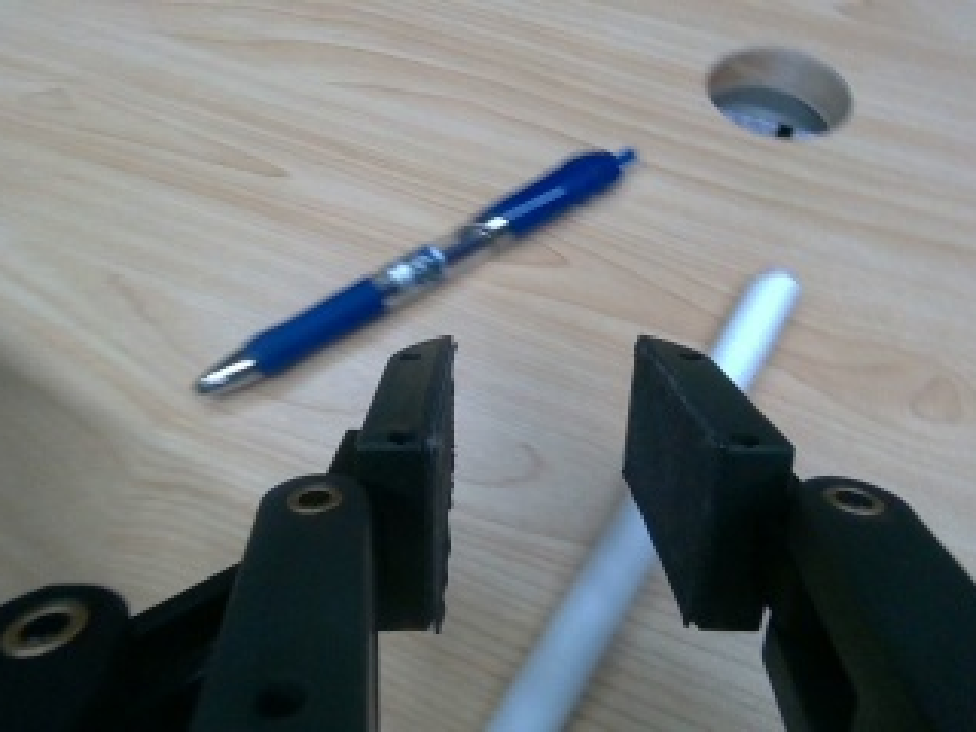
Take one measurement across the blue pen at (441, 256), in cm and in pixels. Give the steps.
True span ≈ 14.5 cm
Endpoints: (202, 392), (630, 151)
Span in pixels = √((630 − 202)² + (392 − 151)²) = 491 px
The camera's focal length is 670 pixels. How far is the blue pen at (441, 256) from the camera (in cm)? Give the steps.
Distance = focal length × true span ÷ span in pixels = 670 × 14.5 ÷ 491 = 19.8 cm
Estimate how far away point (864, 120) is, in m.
0.23
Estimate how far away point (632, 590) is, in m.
0.14
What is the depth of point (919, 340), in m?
0.18
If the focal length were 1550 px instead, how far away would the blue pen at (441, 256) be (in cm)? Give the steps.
Distance = focal length × true span ÷ span in pixels = 1550 × 14.5 ÷ 491 = 45.8 cm
